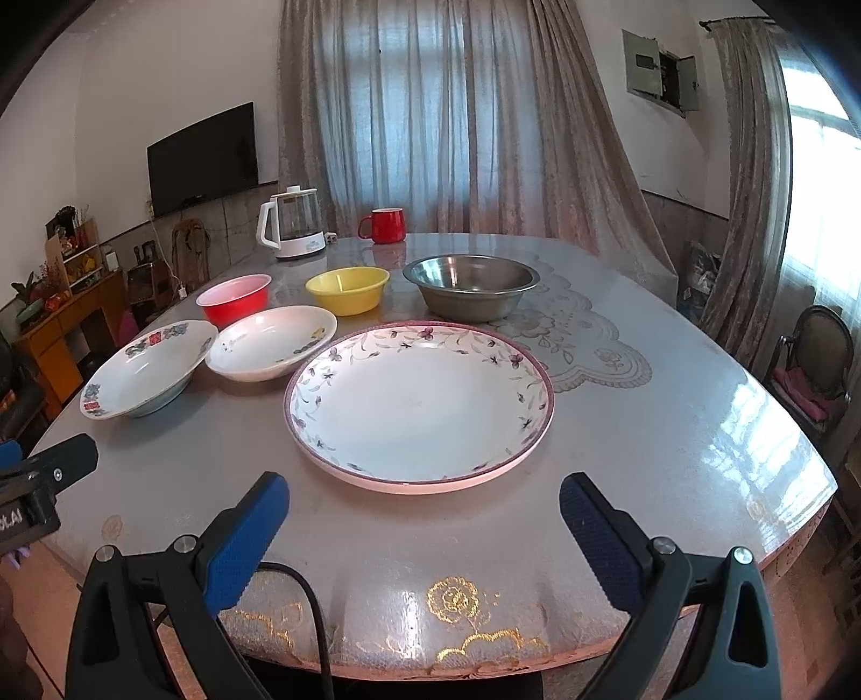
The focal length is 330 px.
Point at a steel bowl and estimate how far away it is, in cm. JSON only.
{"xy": [471, 294], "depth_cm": 35.5}
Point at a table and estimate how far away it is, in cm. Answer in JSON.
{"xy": [673, 431], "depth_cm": 23.3}
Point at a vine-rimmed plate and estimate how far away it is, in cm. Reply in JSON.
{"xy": [419, 399], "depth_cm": 28.0}
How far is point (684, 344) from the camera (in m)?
0.364
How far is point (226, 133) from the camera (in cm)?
146.4
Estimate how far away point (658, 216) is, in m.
1.831
